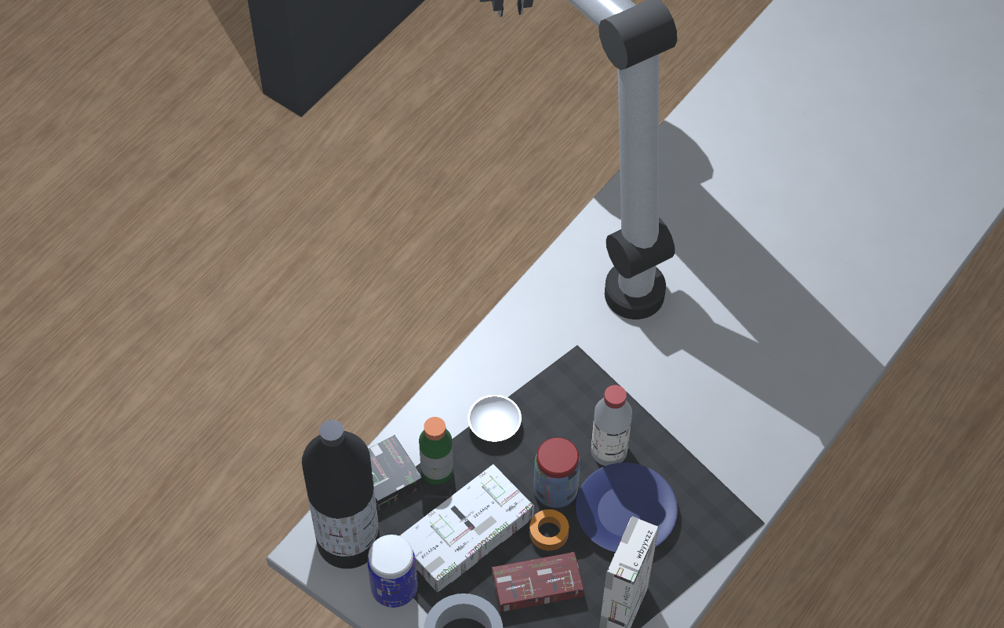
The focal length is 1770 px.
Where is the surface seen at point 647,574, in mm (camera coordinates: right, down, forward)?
(194, 346, 2355)

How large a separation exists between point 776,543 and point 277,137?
1349mm

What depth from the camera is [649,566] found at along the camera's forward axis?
2.34 metres

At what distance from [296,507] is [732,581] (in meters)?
0.80

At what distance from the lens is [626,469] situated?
8.248 ft

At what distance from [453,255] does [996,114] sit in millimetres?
1143

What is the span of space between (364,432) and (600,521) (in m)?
0.95

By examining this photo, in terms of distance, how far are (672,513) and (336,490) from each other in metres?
0.51

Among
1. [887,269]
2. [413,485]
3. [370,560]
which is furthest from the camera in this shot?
[887,269]

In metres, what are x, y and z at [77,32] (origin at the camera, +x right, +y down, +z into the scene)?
(-0.931, -0.616, 3.879)

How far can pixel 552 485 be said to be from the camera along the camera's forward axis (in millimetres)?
2434

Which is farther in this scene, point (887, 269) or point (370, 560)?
point (887, 269)

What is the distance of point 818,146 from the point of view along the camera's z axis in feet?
9.37

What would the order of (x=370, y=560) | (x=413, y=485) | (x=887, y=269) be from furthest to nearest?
(x=887, y=269) → (x=413, y=485) → (x=370, y=560)

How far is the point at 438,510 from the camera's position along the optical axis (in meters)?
2.45

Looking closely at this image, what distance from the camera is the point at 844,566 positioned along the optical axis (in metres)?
3.19

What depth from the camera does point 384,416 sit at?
11.005 feet

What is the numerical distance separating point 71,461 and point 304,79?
934mm

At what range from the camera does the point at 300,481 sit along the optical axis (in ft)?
10.75

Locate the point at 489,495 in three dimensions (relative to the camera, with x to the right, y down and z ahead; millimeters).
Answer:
(-17, 253, 2462)

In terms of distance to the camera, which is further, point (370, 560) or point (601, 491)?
point (601, 491)

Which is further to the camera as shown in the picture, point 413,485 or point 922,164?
point 922,164

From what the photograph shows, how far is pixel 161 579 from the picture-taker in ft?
10.40
